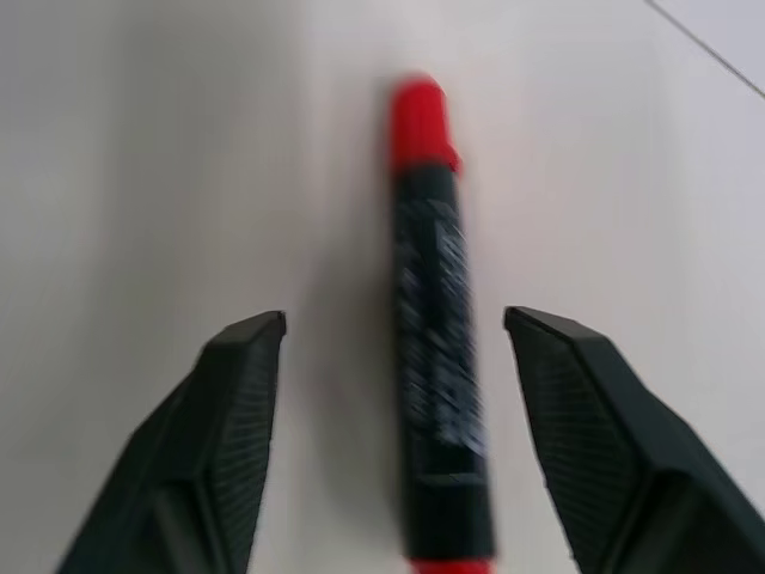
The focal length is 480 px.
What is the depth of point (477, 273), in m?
0.14
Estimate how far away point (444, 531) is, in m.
0.10
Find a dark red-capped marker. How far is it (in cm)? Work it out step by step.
Position in the image: (433, 324)
Edge pixels: (394, 330), (472, 323)
Apparent size = sqrt((472 - 394)^2 + (330 - 323)^2) = 78 px
True size: about 1.9 cm
Distance = focal length * true size / apparent size = 480 * 1.9 / 78 = 11.7 cm
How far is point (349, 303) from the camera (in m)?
0.12
